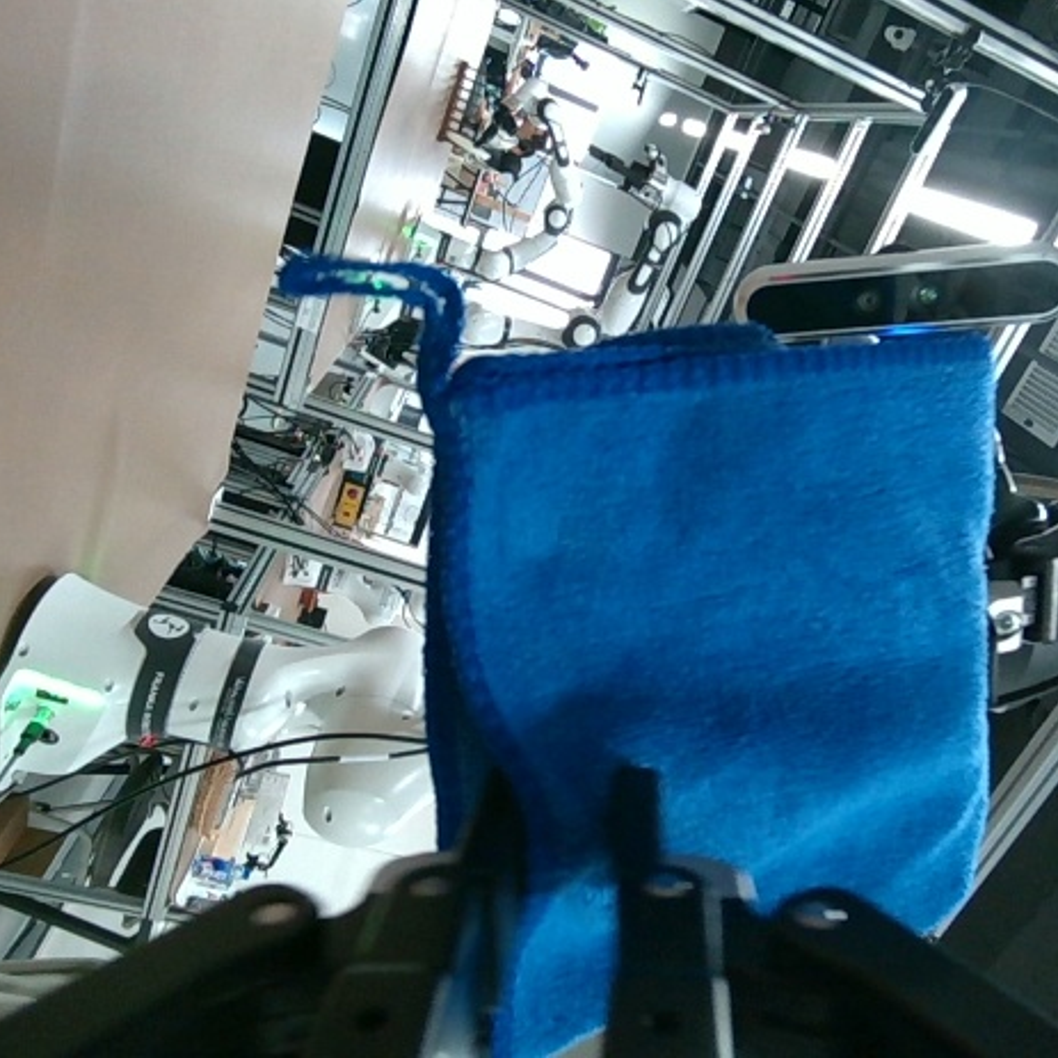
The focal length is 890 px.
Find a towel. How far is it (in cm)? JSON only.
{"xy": [709, 538], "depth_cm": 14.1}
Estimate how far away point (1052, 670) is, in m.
0.317
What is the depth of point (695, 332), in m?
0.142
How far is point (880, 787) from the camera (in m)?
0.157
